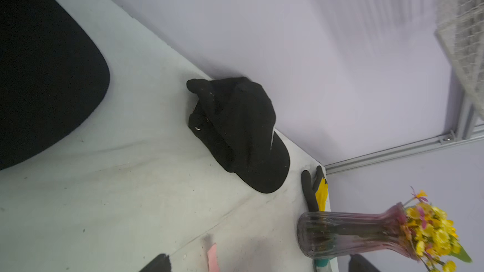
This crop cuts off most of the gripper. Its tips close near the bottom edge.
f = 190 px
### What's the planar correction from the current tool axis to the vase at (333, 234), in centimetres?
15.4 cm right / 23.1 cm down

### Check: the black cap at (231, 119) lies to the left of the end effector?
yes

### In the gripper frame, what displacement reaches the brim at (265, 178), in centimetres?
0.5 cm right / 10.9 cm down / 25.1 cm forward

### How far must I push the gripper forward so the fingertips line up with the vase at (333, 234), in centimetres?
22.9 cm

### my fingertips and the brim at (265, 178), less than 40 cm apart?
yes

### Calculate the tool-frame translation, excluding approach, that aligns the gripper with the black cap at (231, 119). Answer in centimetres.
4.1 cm left / 2.0 cm up

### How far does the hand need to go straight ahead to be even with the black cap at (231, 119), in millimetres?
183 mm

